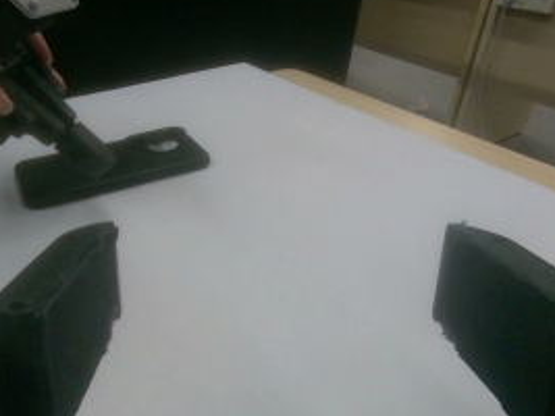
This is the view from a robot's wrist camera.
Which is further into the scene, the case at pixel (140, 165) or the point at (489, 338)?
My answer is the case at pixel (140, 165).
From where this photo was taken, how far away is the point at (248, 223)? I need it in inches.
13.5 inches from the camera.
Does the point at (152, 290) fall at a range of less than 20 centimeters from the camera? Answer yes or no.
no
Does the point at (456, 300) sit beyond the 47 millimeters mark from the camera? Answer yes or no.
yes
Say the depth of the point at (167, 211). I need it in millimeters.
351 millimeters from the camera.
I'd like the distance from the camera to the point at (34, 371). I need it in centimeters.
6.1 centimeters, roughly.
